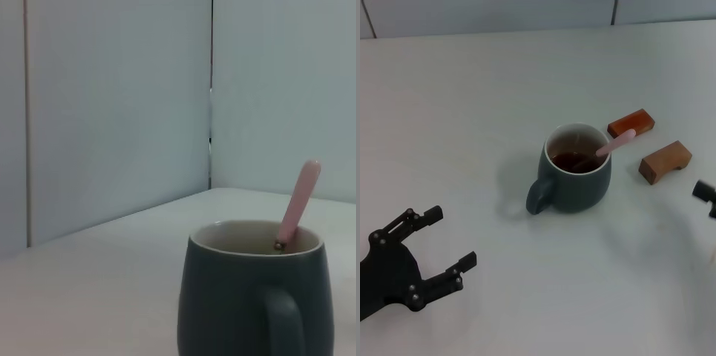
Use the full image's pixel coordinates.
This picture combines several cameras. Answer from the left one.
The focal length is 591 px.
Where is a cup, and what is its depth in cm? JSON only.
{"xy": [253, 290], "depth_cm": 29.8}
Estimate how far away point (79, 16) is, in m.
0.684
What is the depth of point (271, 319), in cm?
28.1
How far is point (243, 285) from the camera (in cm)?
30.0
